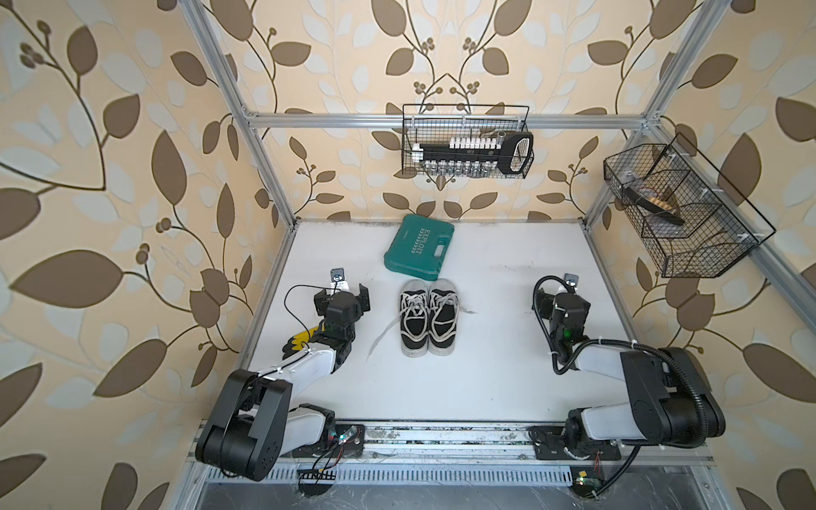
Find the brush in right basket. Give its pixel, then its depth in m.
(648, 199), 0.761 m
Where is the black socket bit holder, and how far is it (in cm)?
(510, 153), 85.6 cm
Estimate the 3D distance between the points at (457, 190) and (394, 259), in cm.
35.0
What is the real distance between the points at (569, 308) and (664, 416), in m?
0.289
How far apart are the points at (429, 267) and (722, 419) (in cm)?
74.2
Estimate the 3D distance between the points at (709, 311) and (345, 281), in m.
0.884
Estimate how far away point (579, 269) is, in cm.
109.0
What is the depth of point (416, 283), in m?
1.015
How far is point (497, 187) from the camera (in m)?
1.143
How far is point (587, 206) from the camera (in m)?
1.205
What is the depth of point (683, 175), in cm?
77.7
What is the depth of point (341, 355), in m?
0.661
